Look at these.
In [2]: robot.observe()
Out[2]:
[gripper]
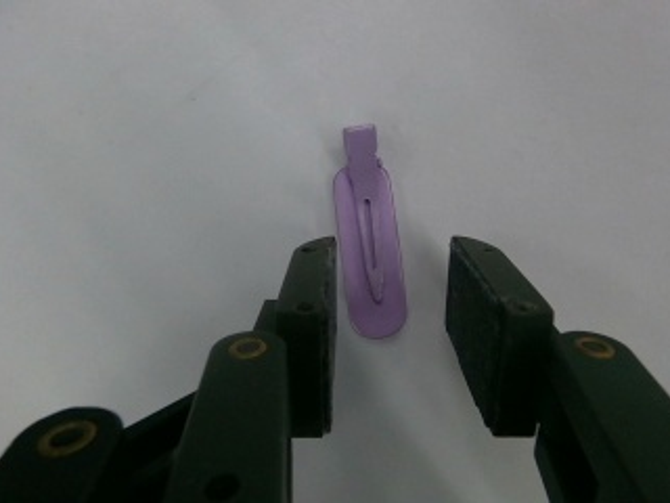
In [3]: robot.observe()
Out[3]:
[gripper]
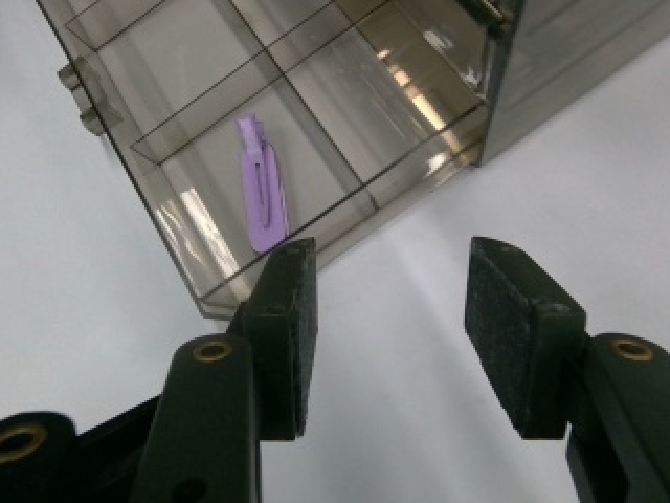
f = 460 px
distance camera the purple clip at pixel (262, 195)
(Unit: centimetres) Approximately 17.3 cm.
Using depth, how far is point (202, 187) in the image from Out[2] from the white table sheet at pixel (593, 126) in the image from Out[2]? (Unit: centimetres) Approximately 10.5 cm.
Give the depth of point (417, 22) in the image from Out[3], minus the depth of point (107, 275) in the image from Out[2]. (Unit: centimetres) 5.5 cm.
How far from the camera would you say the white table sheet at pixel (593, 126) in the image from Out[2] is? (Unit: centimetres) Approximately 11.6 cm.
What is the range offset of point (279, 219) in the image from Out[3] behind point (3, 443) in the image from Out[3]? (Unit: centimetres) Approximately 11.4 cm.
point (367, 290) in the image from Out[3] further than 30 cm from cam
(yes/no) No.
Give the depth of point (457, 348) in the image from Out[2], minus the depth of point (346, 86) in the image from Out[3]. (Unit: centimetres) -9.0 cm.
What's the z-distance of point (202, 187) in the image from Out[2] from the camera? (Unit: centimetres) Approximately 12.4 cm.
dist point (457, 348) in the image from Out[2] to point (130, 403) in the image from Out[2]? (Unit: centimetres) Approximately 8.9 cm.
